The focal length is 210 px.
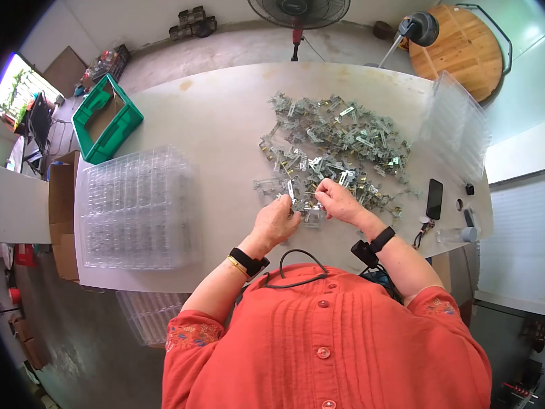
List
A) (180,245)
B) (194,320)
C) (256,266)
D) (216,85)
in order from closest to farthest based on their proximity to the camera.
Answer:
(194,320)
(256,266)
(180,245)
(216,85)

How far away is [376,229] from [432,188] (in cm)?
56.0

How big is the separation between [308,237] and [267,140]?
1.198ft

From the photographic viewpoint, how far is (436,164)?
2.192ft

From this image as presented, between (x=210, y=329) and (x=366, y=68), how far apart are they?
114.4 cm

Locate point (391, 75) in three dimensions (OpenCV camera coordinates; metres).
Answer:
(0.586, -0.678, 0.797)

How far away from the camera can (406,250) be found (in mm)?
342

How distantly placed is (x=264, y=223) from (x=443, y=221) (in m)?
0.77

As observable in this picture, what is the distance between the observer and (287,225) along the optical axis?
0.44 metres

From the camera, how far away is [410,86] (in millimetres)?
772

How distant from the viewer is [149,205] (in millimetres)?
502

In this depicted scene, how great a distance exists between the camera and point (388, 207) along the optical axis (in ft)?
2.27

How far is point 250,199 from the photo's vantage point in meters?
0.69

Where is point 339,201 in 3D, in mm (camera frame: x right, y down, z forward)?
(144, -7, 437)

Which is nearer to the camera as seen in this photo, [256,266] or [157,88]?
[256,266]

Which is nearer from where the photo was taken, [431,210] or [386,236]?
[386,236]

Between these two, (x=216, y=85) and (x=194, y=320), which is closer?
(x=194, y=320)

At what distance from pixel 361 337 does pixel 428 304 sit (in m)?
0.19

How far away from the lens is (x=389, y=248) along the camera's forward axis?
36.9 centimetres

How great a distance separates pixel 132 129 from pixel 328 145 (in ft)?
2.76

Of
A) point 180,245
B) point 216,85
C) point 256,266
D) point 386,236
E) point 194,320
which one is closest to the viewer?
point 194,320

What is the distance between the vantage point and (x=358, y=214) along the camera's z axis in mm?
411

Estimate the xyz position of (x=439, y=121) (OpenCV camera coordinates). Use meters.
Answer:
(0.647, -0.342, 0.589)
